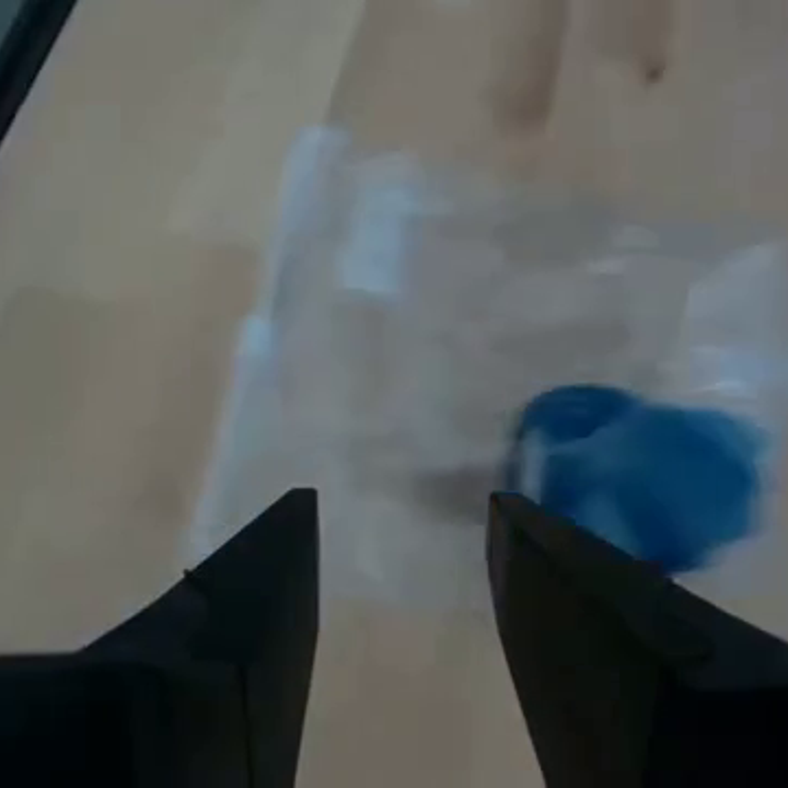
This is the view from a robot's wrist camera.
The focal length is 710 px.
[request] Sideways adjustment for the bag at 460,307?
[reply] Around 34mm to the right.
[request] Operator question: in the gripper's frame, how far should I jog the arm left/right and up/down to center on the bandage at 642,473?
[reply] It's 71mm to the right and 30mm down in the gripper's frame.
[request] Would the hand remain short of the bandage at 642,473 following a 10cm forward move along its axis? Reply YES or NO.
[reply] NO.
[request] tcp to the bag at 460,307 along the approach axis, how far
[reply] About 152mm.
